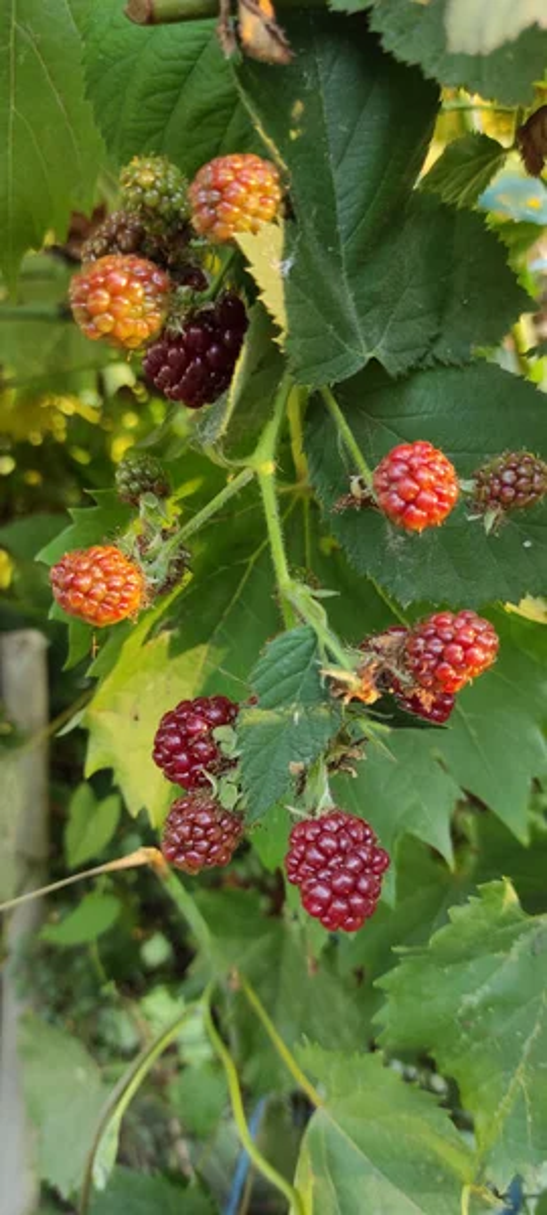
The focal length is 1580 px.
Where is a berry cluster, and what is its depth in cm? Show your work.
Location: (171, 270)
Edge pixels: (148, 379), (211, 160)
Size in the image = sqrt((211 - 148)**2 + (379 - 160)**2) = 228 px
Physical size ~ 3.6 cm
Distance from the camera = focal length * physical size / size in the image = 1580 * 3.6 / 228 = 24.9 cm
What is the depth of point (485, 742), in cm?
34.9
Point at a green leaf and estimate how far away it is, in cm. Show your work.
Location: (341, 183)
Edge pixels: (337, 377), (341, 21)
Size in the image = sqrt((341 - 337)**2 + (377 - 21)**2) = 356 px
Physical size ~ 5.8 cm
Distance from the camera = focal length * physical size / size in the image = 1580 * 5.8 / 356 = 25.7 cm
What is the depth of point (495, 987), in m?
0.33
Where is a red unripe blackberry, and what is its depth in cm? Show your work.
Location: (337, 869)
Edge pixels: (323, 815), (353, 930)
Size in the image = sqrt((353 - 323)**2 + (930 - 815)**2) = 119 px
Physical size ~ 1.8 cm
Distance from the camera = focal length * physical size / size in the image = 1580 * 1.8 / 119 = 23.9 cm
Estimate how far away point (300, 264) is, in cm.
25.4
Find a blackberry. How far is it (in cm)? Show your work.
Location: (199, 353)
Edge pixels: (165, 395), (242, 300)
Size in the image = sqrt((242 - 165)**2 + (395 - 300)**2) = 122 px
Physical size ~ 2.0 cm
Distance from the camera = focal length * physical size / size in the image = 1580 * 2.0 / 122 = 25.9 cm
